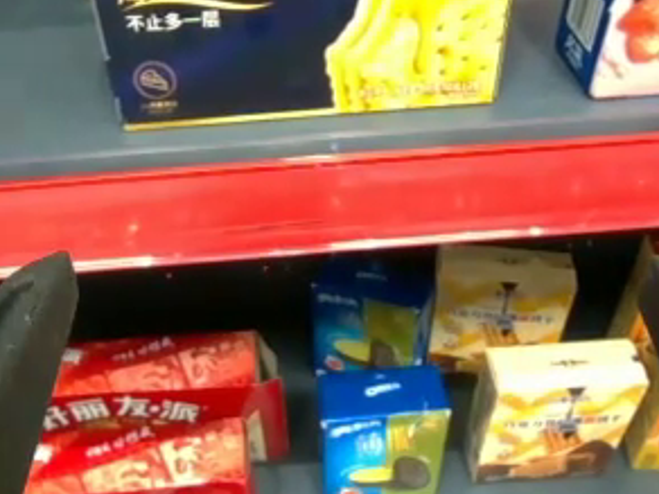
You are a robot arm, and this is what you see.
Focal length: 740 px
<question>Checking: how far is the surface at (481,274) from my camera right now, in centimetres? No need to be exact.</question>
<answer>Close to 55 centimetres.</answer>
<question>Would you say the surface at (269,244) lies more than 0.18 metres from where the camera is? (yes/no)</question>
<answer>Yes.</answer>
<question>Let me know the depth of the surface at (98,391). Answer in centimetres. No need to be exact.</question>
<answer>52 centimetres, roughly.</answer>
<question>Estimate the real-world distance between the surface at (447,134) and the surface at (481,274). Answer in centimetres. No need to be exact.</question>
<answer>About 28 centimetres apart.</answer>
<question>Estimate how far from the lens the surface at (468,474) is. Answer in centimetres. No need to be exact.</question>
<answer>Estimated at 59 centimetres.</answer>
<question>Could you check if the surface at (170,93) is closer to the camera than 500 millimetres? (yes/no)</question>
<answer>Yes.</answer>
